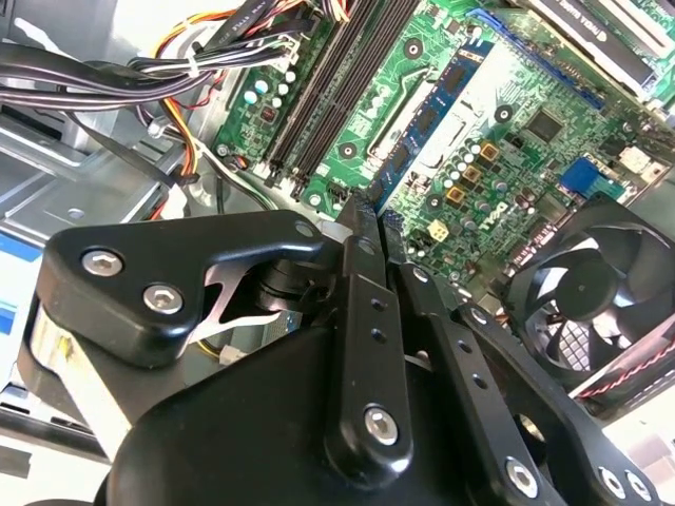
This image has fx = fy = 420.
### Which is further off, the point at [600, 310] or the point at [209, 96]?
the point at [209, 96]

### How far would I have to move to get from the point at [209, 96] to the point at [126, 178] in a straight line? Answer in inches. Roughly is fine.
around 4 inches

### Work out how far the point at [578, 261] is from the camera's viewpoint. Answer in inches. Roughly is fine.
around 10 inches

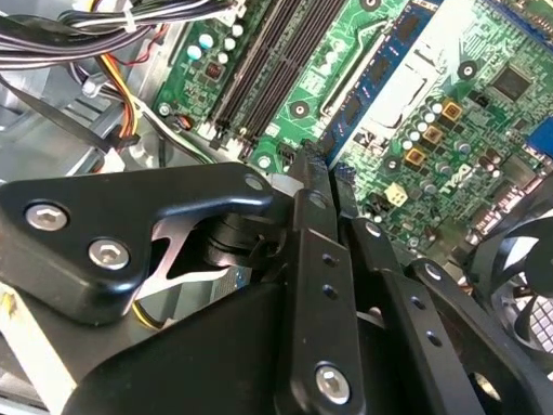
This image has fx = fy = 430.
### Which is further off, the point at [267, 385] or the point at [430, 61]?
the point at [430, 61]

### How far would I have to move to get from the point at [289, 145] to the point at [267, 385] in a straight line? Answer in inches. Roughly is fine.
around 9 inches

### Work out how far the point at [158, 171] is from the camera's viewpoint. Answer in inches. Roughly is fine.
around 4 inches

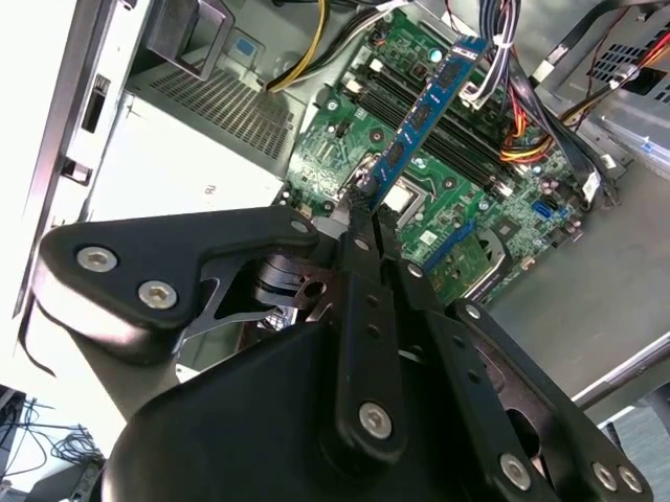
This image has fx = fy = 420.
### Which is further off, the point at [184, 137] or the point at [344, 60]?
the point at [344, 60]

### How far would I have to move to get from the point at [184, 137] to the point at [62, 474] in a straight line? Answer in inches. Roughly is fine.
around 95 inches

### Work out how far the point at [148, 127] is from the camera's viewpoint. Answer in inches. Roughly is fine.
around 7 inches

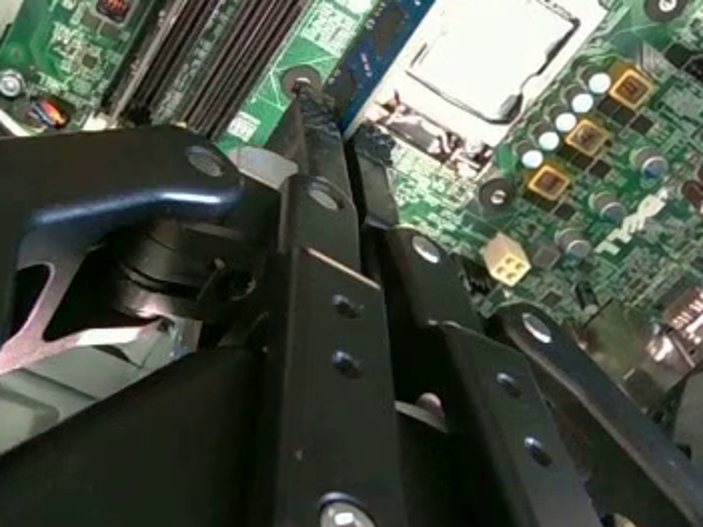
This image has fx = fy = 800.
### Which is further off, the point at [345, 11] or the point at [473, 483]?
the point at [345, 11]

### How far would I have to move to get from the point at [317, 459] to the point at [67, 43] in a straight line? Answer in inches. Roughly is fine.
around 7 inches

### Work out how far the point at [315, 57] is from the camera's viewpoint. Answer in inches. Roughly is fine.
around 9 inches

